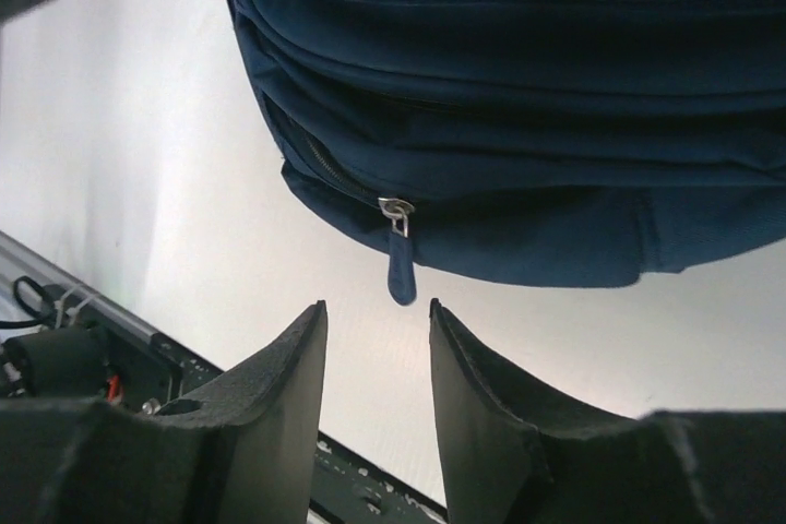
* **lateral correction for the bag @ x=582, y=142:** Right.
* **gripper tip distance to the metal zip puller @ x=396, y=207:** 42 mm.
* **fingertips to the bag @ x=582, y=142 along approach axis:** 38 mm.
